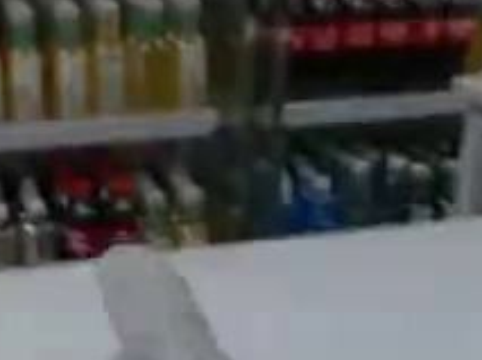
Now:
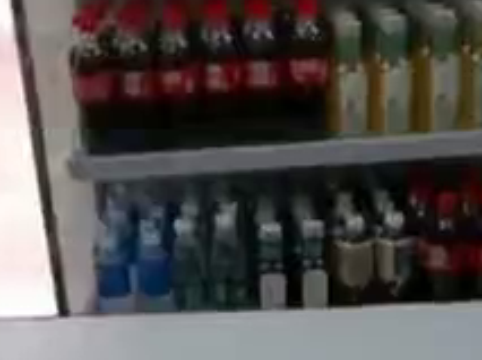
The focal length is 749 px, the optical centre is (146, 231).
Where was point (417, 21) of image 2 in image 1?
[45, 14]
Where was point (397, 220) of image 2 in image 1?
[38, 207]
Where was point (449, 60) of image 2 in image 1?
[77, 52]
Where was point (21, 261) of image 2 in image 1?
out of view
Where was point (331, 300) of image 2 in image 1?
out of view
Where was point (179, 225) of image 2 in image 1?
out of view
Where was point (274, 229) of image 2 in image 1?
out of view
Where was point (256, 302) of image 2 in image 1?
out of view
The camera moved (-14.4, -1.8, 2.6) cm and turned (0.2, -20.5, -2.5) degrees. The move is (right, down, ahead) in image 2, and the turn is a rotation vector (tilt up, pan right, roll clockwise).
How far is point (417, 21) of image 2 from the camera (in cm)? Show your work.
Same point in image 1: (45, 14)
Lens distortion: small
Without the rotation = (45, 14) rotated by (-0.2, 20.5, 2.5) degrees = (326, 15)
Parallax in x = 326 - 417 = -91 px
Pixels from centre = 326 - 146 = 180 px
Depth = (focal length · move right - pixels from centre · move ahead) / parallax = (749 · (-14.4) - 180 · 2.6) / (-91) = (-10785.6 - 468) / (-91) = -11253.6 / (-91) = 123.7 cm
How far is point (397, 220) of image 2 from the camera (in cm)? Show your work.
Same point in image 1: (38, 207)
Lens distortion: small
Without the rotation = (38, 207) rotated by (-0.2, 20.5, 2.5) degrees = (310, 211)
Parallax in x = 310 - 397 = -87 px
Pixels from centre = 310 - 146 = 164 px
Depth = (focal length · move right - pixels from centre · move ahead) / parallax = (749 · (-14.4) - 164 · 2.6) / (-87) = (-10785.6 - 426.4) / (-87) = -11212 / (-87) = 128.9 cm
